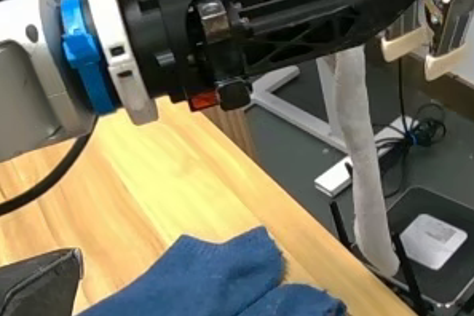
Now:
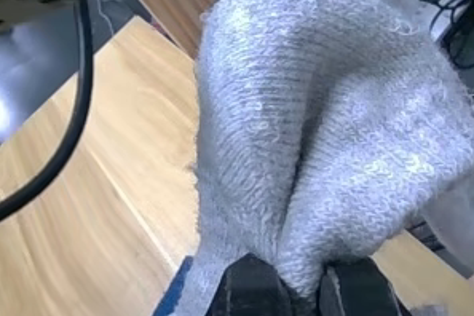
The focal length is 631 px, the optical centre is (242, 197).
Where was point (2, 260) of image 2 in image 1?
[18, 221]
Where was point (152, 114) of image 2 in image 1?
[163, 141]
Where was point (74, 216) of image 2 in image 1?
[88, 199]
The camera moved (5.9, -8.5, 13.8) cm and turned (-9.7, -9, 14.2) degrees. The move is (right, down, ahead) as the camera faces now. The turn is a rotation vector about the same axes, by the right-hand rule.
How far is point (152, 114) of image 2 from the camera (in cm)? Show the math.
In image 1: (163, 141)
Lens distortion: small
Without the rotation = (163, 141) rotated by (9.7, 9, -14.2) degrees = (236, 42)
Disparity in x = 236 - 152 = 84 px
Pixels from centre = 236 - 242 = -6 px
Depth = (focal length × move right - pixels from centre × move ahead) / disparity = (631 × 5.9 - (-6) × 13.8) / 84 = (3722.9 - (-82.8)) / 84 = 3805.7 / 84 = 45.3 cm
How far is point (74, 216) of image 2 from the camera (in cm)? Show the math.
In image 1: (88, 199)
Lens distortion: small
Without the rotation = (88, 199) rotated by (9.7, 9, -14.2) degrees = (180, 119)
Disparity in x = 180 - 74 = 106 px
Pixels from centre = 180 - 242 = -62 px
Depth = (focal length × move right - pixels from centre × move ahead) / disparity = (631 × 5.9 - (-62) × 13.8) / 106 = (3722.9 - (-855.6)) / 106 = 4578.5 / 106 = 43.2 cm
